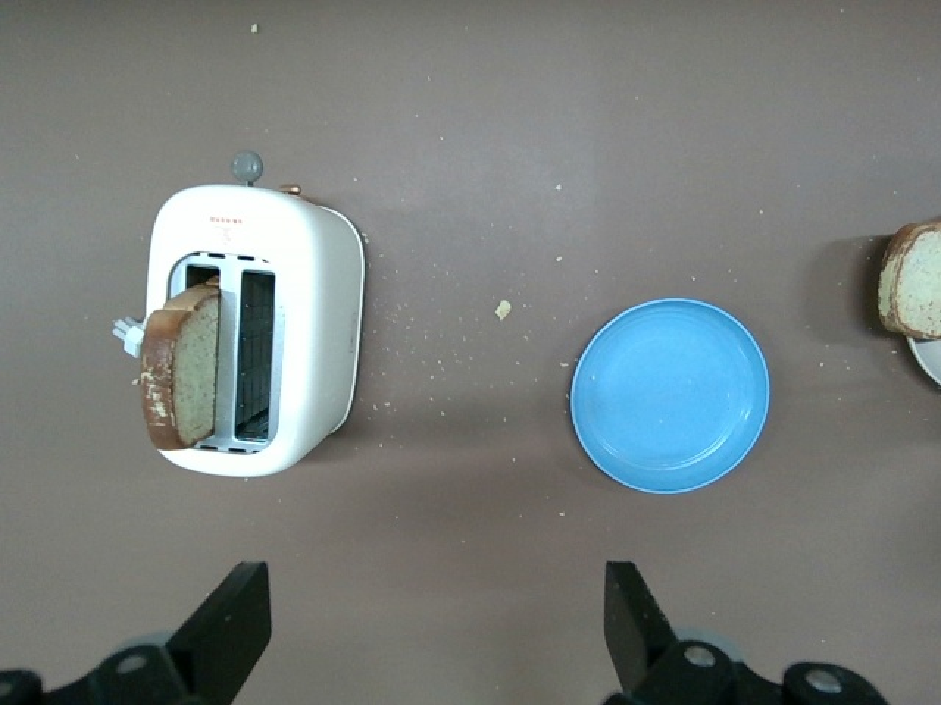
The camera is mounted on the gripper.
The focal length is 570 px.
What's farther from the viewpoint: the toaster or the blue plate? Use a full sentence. Between the toaster and the blue plate, the more distant from the lens is the blue plate.
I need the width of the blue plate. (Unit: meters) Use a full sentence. The physical width of the blue plate comes out to 0.197 m.
